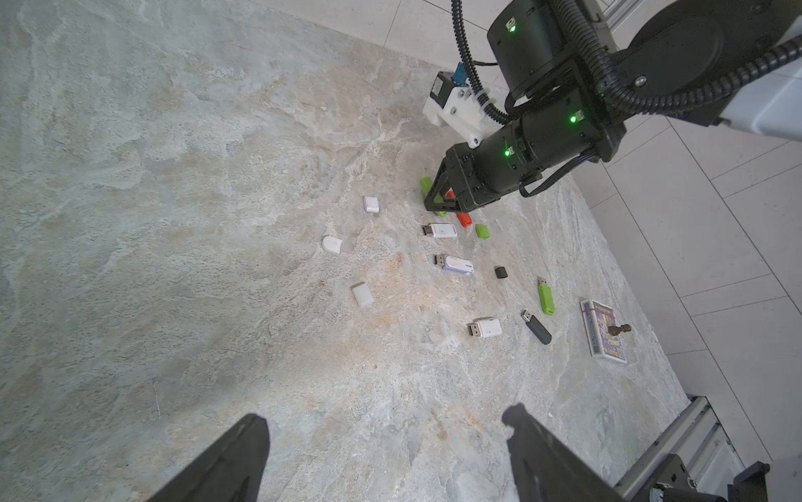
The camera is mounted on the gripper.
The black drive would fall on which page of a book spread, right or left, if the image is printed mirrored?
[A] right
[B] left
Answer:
[B] left
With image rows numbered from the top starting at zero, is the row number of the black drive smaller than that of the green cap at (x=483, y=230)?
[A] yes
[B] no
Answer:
[B] no
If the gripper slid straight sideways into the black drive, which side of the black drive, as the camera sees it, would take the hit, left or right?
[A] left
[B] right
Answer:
[A] left
